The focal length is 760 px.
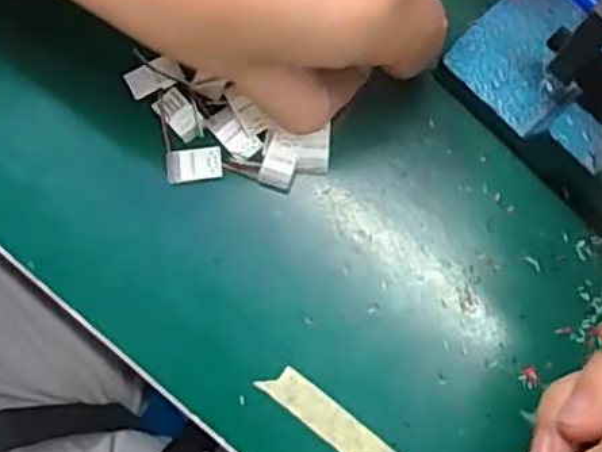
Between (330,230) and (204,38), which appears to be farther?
(330,230)

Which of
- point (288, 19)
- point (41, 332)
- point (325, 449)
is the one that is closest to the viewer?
point (288, 19)

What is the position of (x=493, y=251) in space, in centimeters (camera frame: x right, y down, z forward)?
(7.1, 0.9, 27.7)

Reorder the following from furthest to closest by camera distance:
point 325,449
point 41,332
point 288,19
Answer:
point 41,332 → point 325,449 → point 288,19

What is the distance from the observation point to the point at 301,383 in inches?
10.78

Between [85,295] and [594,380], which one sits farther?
[85,295]

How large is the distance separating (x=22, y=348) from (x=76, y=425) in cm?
5.9

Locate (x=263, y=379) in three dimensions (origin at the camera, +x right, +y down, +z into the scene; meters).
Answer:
(-0.013, 0.054, 0.275)

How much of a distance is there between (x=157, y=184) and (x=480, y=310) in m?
0.128

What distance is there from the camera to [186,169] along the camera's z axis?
0.933 feet

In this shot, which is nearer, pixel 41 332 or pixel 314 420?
pixel 314 420

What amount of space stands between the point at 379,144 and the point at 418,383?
0.292 ft

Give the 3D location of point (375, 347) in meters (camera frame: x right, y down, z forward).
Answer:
(0.027, 0.044, 0.275)

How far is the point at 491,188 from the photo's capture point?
0.919 feet

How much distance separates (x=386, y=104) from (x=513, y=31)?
0.054 meters

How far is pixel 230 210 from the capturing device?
0.282m

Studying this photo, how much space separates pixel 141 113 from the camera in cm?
28.9

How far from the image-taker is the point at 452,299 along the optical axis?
0.901 feet

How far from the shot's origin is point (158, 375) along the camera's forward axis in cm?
27.7

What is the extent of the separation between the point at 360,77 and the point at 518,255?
8.7cm

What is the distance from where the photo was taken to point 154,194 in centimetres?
28.5

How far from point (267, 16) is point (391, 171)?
0.327 feet

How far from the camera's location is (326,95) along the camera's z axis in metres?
0.249
